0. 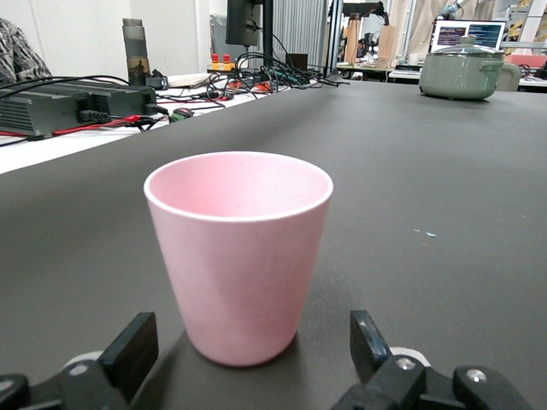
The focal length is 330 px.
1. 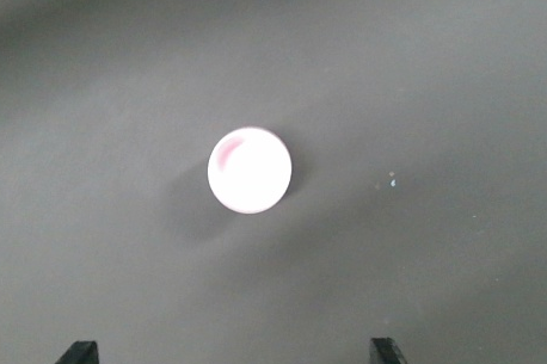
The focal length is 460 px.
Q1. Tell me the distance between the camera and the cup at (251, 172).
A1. 44.8 centimeters

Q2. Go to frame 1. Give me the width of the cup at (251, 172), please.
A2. 7.9 centimeters

